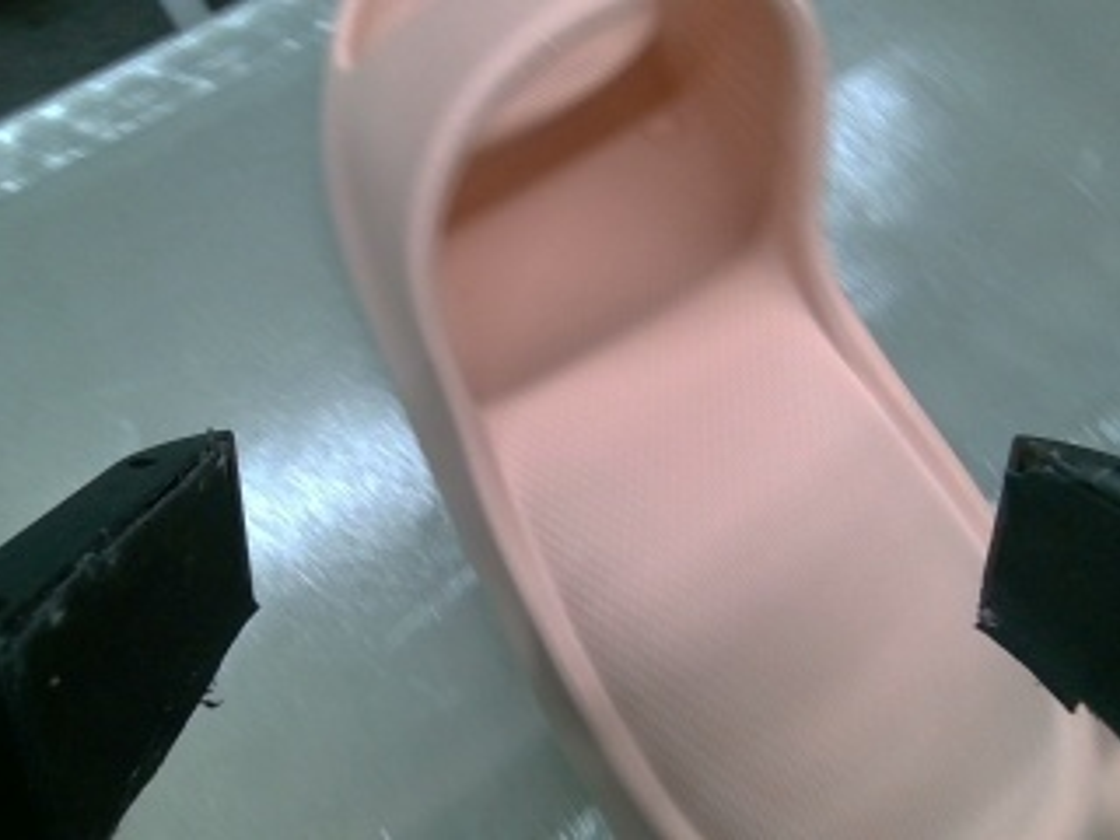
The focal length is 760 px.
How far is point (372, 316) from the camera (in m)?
0.19
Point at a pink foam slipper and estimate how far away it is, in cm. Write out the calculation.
Position in the image: (719, 505)
Opposite edges: (455, 519), (879, 354)
Span in pixels = sqrt((879 - 455)^2 + (519 - 354)^2) = 455 px
Real span: about 11.0 cm
Distance = focal length * real span / span in pixels = 760 * 11.0 / 455 = 18.4 cm
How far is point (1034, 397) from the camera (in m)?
0.18
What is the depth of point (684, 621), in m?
0.16
